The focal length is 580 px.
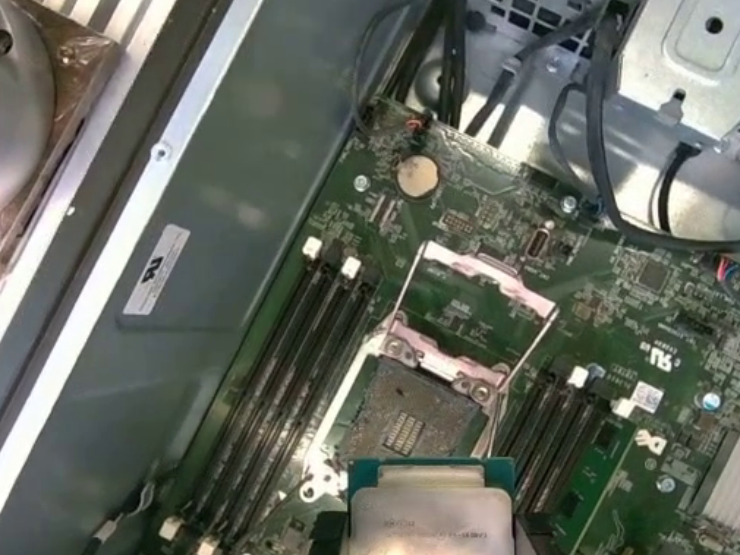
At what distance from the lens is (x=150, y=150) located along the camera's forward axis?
143 mm

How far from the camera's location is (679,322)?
10.51 inches

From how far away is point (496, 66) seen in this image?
0.306 m

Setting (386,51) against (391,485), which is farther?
(386,51)

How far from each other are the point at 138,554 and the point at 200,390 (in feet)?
0.307

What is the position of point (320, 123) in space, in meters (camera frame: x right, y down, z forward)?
(-0.021, -0.065, 0.252)

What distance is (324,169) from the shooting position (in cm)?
28.6

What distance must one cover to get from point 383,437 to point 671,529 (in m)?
0.143

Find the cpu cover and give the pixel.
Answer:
(519, 292)

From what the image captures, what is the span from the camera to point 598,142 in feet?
0.739

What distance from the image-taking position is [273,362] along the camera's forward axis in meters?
0.284

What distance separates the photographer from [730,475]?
252 millimetres

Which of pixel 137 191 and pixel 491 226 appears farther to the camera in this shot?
pixel 491 226

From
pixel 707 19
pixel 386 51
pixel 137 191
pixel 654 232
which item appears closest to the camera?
pixel 137 191

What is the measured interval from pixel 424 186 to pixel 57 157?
20.3cm

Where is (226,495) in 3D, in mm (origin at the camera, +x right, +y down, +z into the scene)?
(-69, 106, 279)

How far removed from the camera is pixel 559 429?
266mm

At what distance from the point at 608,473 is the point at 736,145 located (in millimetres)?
177
